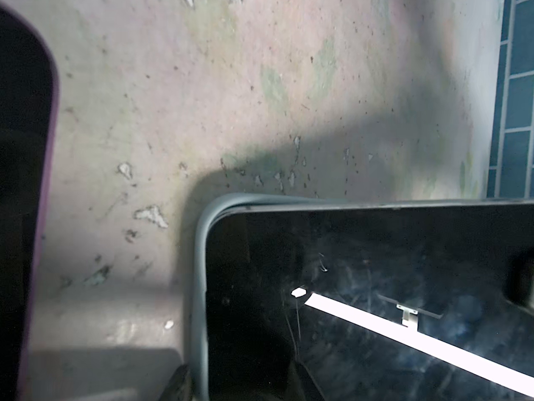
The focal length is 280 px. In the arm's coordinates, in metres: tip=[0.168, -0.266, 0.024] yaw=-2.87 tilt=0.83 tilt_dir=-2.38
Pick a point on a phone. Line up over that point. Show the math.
Phone: at (393, 308)
Spot straight below the gripper: (236, 378)
Offset right in the picture ≈ 0.044 m
Offset up in the picture ≈ 0.019 m
Picture right, in the arm's axes = (cos(yaw), sin(yaw)) = (cos(-2.87), sin(-2.87)) = (-0.963, -0.268)
Picture up, in the arm's axes = (-sin(yaw), cos(yaw)) = (0.268, -0.963)
Move = offset right × picture right + offset up × picture up = 0.044 × (-0.963, -0.268) + 0.019 × (0.268, -0.963) = (-0.037, -0.030) m
New position = tip + move = (0.168, -0.266) + (-0.037, -0.030) = (0.131, -0.296) m
Distance to move = √((-0.037)² + (-0.030)²) = 0.048 m
Lined up already (within 0.02 m)? 0.048 ≥ 0.02, so no
